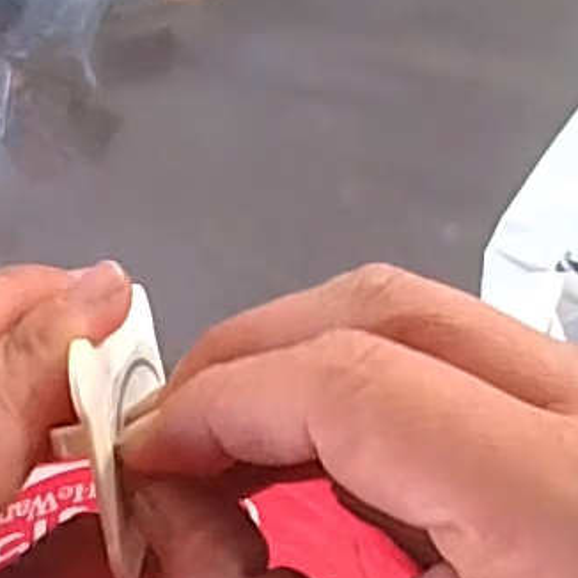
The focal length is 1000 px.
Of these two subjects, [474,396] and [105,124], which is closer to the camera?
[474,396]

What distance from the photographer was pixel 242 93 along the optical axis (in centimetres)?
54.6

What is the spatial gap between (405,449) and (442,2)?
1.461 ft

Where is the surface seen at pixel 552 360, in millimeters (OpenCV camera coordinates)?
(40, 11, 156)

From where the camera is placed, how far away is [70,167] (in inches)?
20.78

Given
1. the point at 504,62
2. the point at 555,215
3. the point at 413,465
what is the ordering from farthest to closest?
the point at 504,62 → the point at 555,215 → the point at 413,465

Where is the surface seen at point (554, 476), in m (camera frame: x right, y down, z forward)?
(0.034, 0.024, 0.134)

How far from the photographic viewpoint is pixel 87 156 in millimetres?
530

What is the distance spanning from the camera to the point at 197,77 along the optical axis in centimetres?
54.2

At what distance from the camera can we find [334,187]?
549 millimetres

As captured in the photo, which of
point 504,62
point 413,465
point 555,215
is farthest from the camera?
point 504,62

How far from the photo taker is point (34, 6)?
0.53 metres

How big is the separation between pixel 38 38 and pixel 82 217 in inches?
3.97

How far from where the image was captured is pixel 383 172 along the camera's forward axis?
54.7 cm

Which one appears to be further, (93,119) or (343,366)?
(93,119)

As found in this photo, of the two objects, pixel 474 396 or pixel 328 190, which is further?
pixel 328 190

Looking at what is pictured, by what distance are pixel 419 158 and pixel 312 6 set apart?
0.339ft

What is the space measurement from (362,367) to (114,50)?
422 mm

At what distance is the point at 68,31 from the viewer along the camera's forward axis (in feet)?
1.72

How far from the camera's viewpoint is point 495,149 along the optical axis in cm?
54.0

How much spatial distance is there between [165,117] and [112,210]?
2.32 inches

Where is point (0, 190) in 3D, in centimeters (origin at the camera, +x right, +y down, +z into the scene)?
(-15.5, -5.3, 52.3)

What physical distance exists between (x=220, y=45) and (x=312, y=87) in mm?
56
